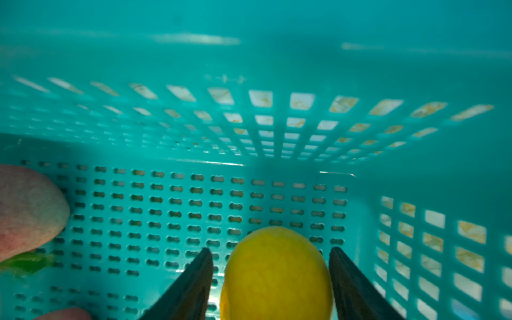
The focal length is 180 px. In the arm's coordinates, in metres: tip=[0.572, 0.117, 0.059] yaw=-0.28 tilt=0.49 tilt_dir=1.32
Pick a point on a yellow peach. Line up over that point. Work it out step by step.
Yellow peach: pixel (276, 274)
Spot straight below the gripper: (267, 258)
Offset right in the image ≈ 0.004 m
Offset up in the image ≈ 0.004 m
Image right, in the arm's axes = (cos(yaw), sin(yaw)) = (cos(-0.28), sin(-0.28)) = (0.961, -0.276)
Image up, in the arm's axes = (-sin(yaw), cos(yaw)) = (0.276, 0.961)
Move = offset right × image right + offset up × image up = 0.004 × (0.961, -0.276) + 0.004 × (0.276, 0.961) = (0.005, 0.003) m
Goal = tip + move = (0.572, 0.117) + (0.005, 0.003) = (0.577, 0.120) m
Length of the move = √(0.005² + 0.003²) = 0.006 m
Lined up before moving (within 0.02 m)? 0.006 < 0.02, so yes
